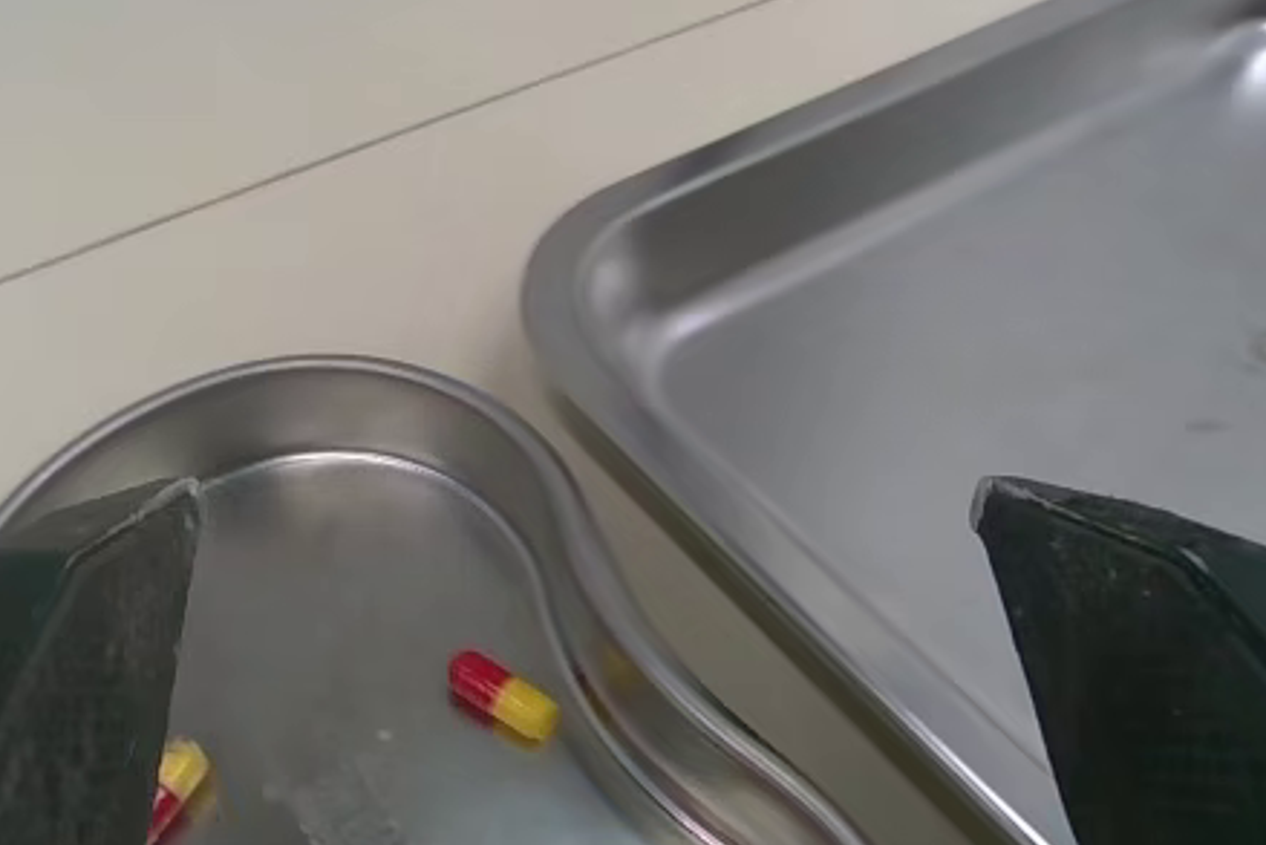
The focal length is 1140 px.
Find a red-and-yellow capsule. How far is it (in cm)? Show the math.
Location: (483, 682)
Opposite edges: (450, 669), (555, 724)
Span in the image = √((555 − 450)² + (724 − 669)²) = 119 px
Actual span ≈ 1.8 cm
Distance = focal length × actual span / span in the image = 1140 × 1.8 / 119 = 17.2 cm
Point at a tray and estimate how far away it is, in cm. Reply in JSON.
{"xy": [1085, 249], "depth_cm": 26.3}
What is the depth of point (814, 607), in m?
0.17
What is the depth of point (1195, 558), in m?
0.07
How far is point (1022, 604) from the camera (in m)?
0.09
